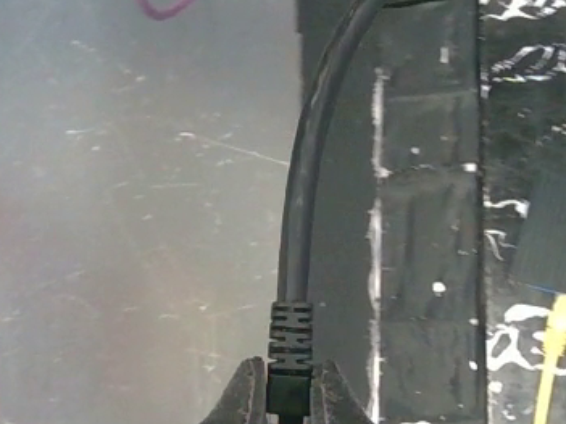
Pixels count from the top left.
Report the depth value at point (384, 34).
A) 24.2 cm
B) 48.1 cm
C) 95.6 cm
B
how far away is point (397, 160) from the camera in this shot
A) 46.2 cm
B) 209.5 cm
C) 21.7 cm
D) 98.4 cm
A
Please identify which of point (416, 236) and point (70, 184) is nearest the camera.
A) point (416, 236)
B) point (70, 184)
A
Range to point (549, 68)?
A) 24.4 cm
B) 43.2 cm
B
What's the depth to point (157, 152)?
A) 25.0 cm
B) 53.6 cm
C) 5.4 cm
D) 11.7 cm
B
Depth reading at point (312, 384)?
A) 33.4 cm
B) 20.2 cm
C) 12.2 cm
C
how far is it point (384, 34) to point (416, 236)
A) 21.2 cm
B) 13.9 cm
B
